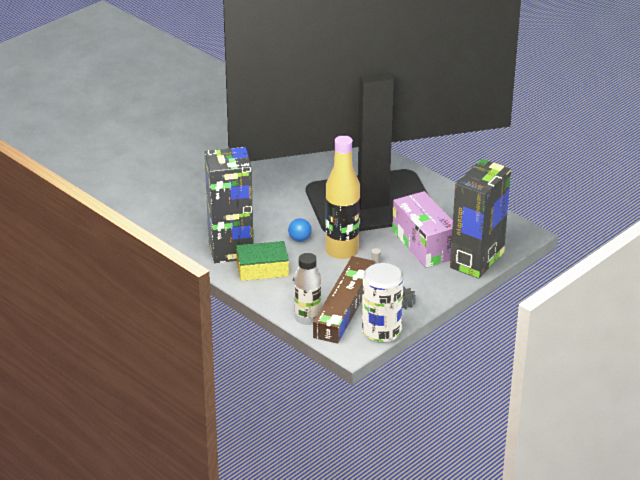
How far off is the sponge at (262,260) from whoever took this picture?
2.83 meters
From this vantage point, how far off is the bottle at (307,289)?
2.71 meters
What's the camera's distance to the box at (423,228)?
2.86 meters
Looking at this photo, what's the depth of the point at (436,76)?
2.92 meters
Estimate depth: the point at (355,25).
2.81 meters
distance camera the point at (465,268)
2.86 meters
